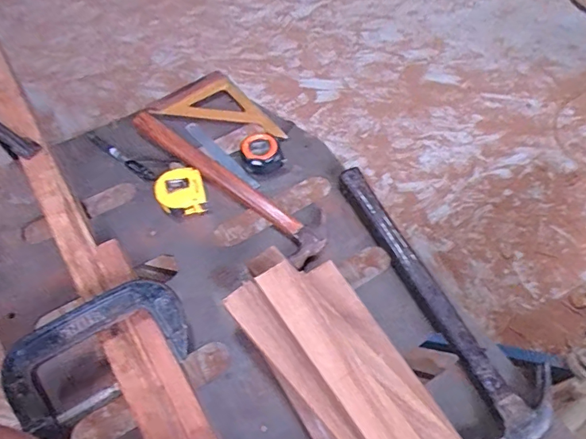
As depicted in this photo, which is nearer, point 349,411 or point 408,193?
point 349,411

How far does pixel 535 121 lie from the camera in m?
1.747

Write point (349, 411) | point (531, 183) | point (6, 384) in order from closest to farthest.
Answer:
1. point (349, 411)
2. point (6, 384)
3. point (531, 183)

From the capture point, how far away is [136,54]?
2.086m

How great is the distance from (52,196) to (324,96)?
1.455 m

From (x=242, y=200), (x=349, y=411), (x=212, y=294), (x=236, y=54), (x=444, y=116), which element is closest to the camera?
(x=349, y=411)

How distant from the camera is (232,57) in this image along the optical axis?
2147 millimetres

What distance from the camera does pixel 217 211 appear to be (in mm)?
650

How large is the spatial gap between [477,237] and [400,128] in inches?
21.85

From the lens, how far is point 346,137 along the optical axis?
5.827ft

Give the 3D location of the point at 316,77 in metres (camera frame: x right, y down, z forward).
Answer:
(0.105, -0.619, 1.939)

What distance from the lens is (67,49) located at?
2238 millimetres

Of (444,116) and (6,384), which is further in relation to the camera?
(444,116)

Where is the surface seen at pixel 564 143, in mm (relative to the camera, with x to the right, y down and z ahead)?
(1088, -303, 1691)

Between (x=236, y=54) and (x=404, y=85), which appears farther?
(x=236, y=54)

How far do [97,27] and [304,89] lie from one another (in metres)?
1.244

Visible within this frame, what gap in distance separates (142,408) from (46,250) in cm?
28.7

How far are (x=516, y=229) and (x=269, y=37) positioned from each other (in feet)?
4.501

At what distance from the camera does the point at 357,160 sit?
1713 mm

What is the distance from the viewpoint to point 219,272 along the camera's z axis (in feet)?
1.996

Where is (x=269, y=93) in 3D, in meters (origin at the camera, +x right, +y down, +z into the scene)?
(-0.099, -0.540, 1.922)

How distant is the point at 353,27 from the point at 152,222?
1.773 meters

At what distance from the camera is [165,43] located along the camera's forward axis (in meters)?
2.088
